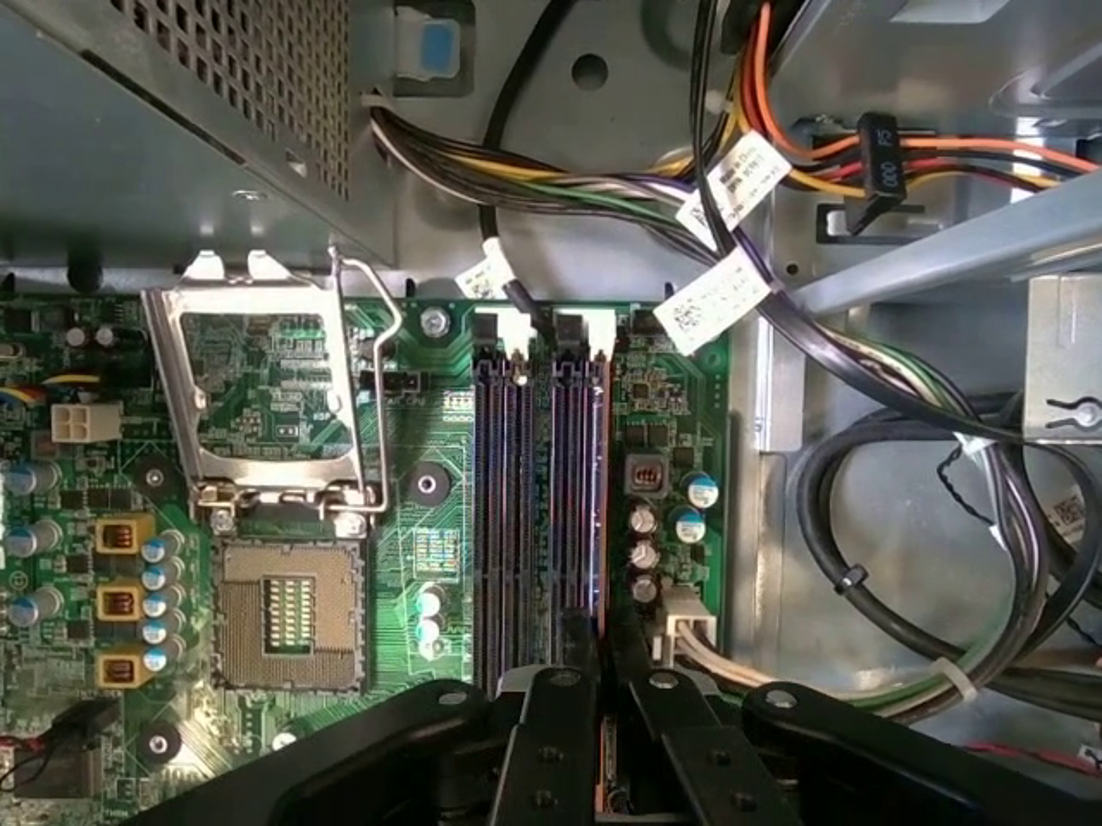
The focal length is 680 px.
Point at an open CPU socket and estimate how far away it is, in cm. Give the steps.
Pixel: (290, 610)
Opposite edges: (288, 688), (290, 542)
Size in the image = √((290 - 288)² + (688 - 542)²) = 146 px
True size ≈ 4.1 cm
Distance from the camera = focal length · true size / size in the image = 680 · 4.1 / 146 = 19.1 cm
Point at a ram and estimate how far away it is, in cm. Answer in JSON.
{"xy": [598, 499], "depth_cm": 17.2}
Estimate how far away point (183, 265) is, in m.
0.18
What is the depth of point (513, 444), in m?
0.18
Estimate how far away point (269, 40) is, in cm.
10.9
